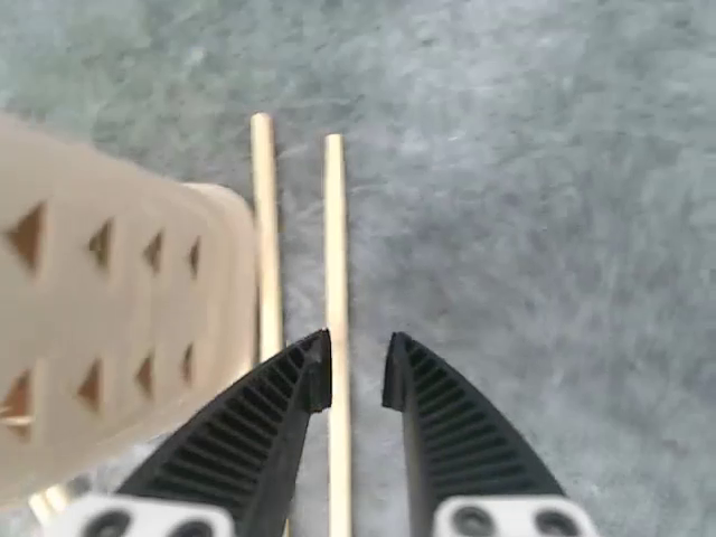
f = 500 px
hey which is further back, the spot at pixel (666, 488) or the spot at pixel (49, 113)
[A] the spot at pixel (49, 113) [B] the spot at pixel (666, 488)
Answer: [A]
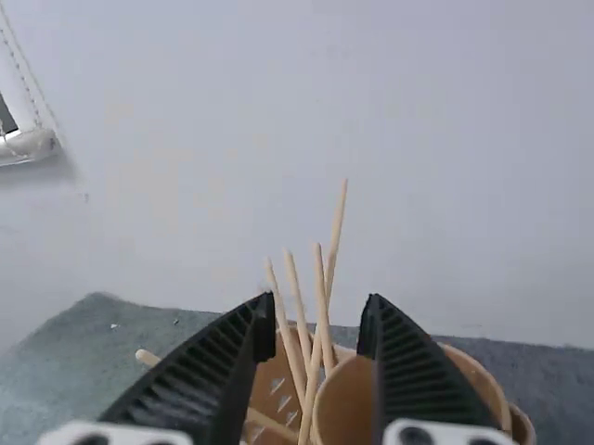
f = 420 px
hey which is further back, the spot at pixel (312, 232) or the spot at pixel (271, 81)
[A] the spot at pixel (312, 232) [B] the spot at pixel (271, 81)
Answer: [A]
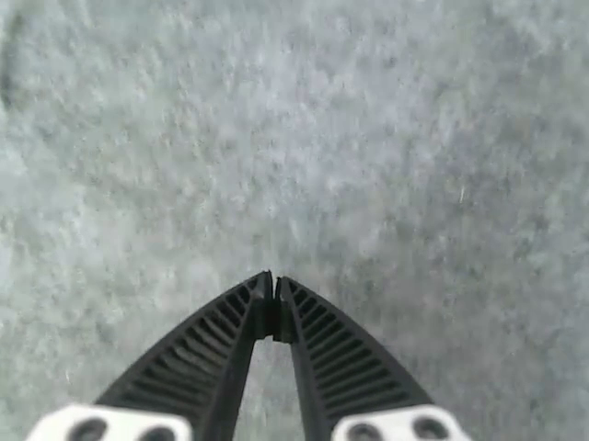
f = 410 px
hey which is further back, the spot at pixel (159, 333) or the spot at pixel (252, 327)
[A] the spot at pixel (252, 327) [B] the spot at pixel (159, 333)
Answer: [B]
